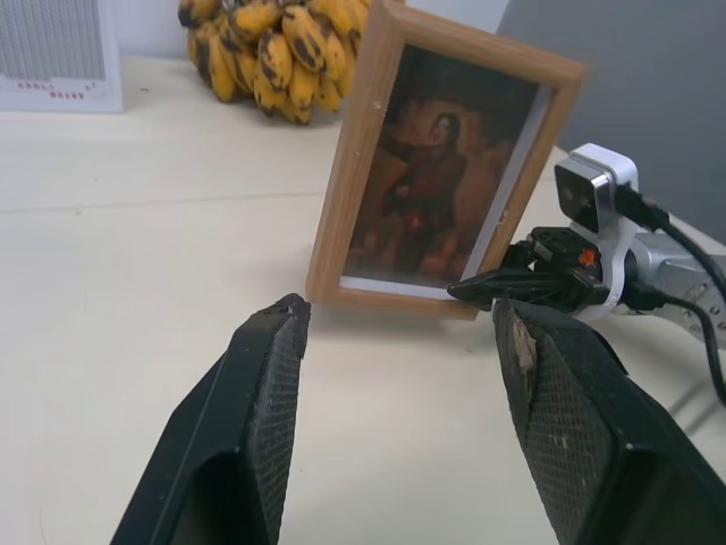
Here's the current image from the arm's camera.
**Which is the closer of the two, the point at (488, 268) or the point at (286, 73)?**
The point at (488, 268)

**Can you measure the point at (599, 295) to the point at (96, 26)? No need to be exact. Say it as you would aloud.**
Fifty-two centimetres

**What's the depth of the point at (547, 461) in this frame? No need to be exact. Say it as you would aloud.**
Eight centimetres

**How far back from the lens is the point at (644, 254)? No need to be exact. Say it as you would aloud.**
Thirty-one centimetres

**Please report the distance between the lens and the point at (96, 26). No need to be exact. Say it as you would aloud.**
Forty-four centimetres

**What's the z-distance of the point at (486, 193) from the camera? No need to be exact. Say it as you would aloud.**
Twenty-seven centimetres

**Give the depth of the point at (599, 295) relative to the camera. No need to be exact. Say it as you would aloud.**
Twenty-eight centimetres

